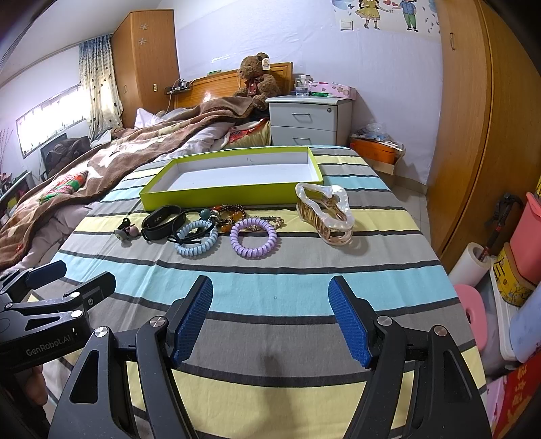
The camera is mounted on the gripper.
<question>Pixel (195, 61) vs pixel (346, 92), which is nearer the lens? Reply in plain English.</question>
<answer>Looking at pixel (195, 61) and pixel (346, 92), what sits nearer the lens is pixel (346, 92).</answer>
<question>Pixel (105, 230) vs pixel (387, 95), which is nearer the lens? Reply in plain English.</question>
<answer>Looking at pixel (105, 230) and pixel (387, 95), what sits nearer the lens is pixel (105, 230).</answer>
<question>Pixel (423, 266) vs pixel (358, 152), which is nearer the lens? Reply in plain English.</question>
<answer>Looking at pixel (423, 266) and pixel (358, 152), what sits nearer the lens is pixel (423, 266).</answer>
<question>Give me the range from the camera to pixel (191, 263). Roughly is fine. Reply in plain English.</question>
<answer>The image puts pixel (191, 263) at a depth of 21 centimetres.</answer>
